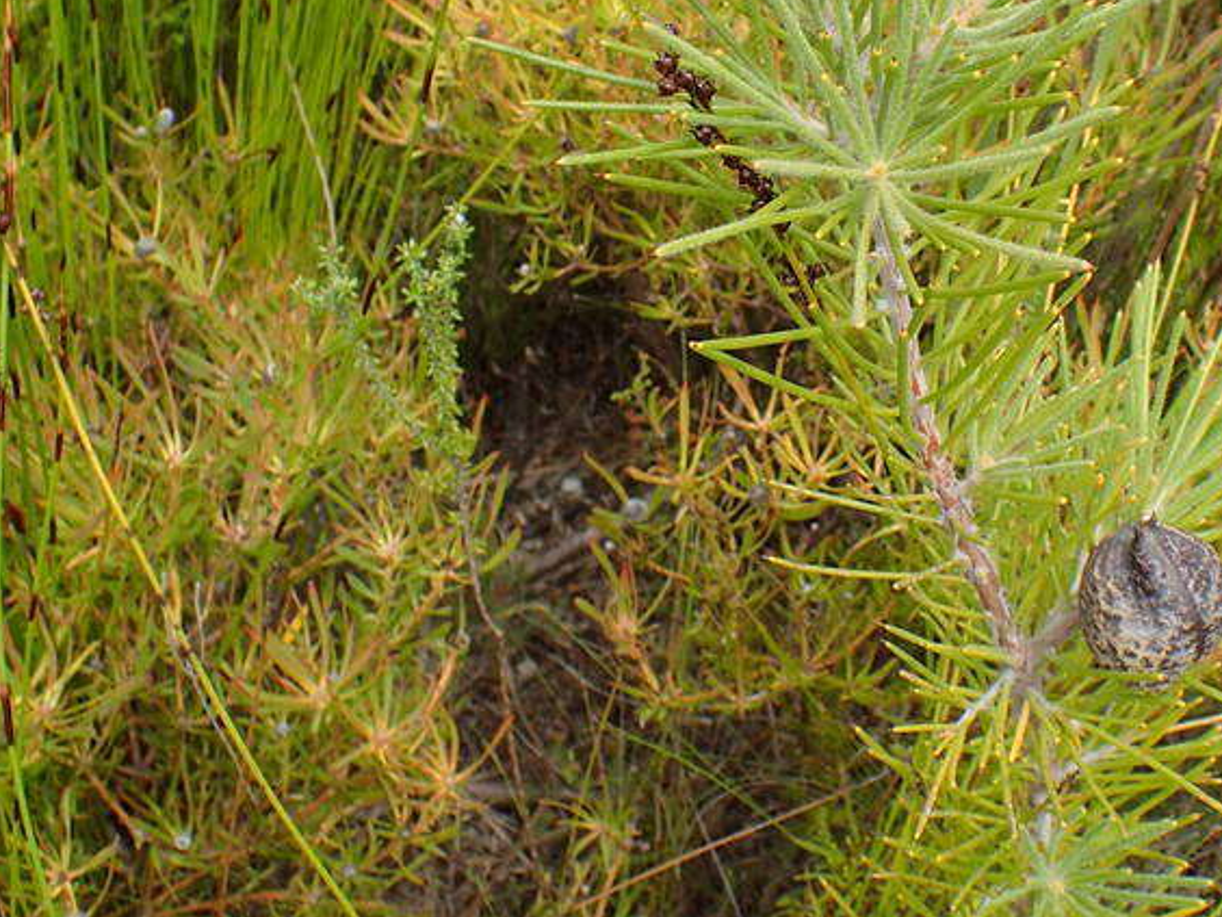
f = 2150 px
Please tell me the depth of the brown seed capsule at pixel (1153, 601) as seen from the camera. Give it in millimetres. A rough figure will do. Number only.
373
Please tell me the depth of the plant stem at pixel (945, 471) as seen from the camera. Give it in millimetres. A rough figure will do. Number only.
418
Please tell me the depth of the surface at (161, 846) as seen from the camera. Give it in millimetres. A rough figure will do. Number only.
570
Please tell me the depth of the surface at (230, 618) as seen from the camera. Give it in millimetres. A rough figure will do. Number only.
579
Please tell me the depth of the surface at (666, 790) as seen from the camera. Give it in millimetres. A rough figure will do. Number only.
623
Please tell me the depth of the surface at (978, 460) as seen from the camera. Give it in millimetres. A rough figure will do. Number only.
433
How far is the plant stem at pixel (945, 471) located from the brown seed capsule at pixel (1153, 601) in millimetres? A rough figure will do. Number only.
58
